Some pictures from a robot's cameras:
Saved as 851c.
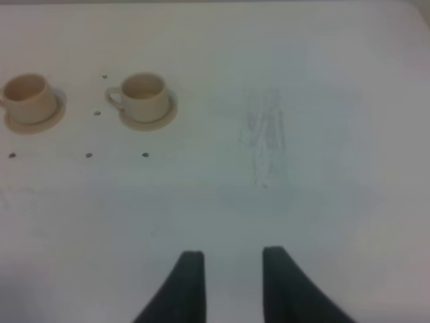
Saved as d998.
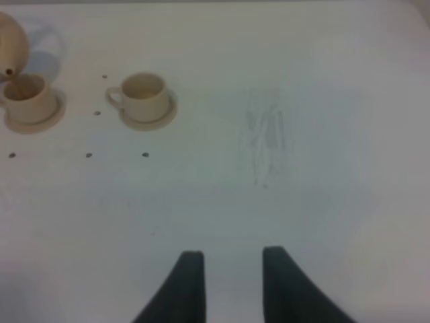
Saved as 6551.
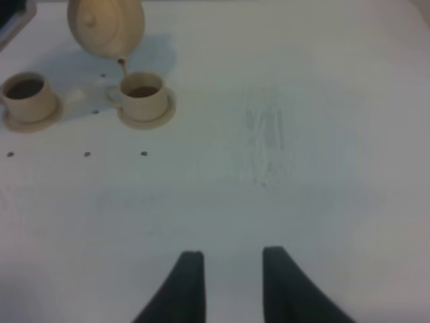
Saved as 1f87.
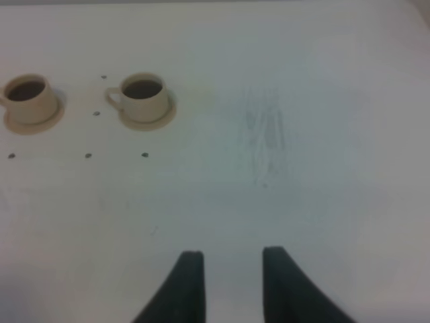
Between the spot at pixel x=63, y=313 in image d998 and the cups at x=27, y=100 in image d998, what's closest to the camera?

the spot at pixel x=63, y=313 in image d998

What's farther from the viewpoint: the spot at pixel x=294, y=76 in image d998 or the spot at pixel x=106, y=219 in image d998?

the spot at pixel x=294, y=76 in image d998

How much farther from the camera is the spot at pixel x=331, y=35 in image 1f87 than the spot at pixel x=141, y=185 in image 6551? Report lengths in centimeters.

17.3cm

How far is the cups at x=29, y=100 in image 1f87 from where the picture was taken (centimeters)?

47.3cm

